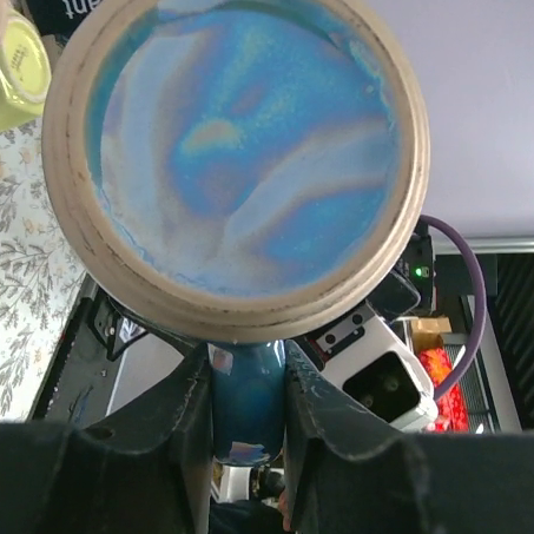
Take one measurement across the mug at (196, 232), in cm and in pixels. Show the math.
Real size: about 7.0 cm
Edge pixels: (64, 232), (410, 232)
Apparent size = 410 - 64 = 346 px
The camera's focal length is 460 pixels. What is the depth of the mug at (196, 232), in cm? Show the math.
Depth = focal length * real size / apparent size = 460 * 7.0 / 346 = 9.3 cm
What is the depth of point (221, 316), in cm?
8.9
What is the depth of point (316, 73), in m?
0.090
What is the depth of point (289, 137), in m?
0.090
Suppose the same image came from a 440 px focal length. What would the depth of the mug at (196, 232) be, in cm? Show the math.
Depth = focal length * real size / apparent size = 440 * 7.0 / 346 = 8.9 cm
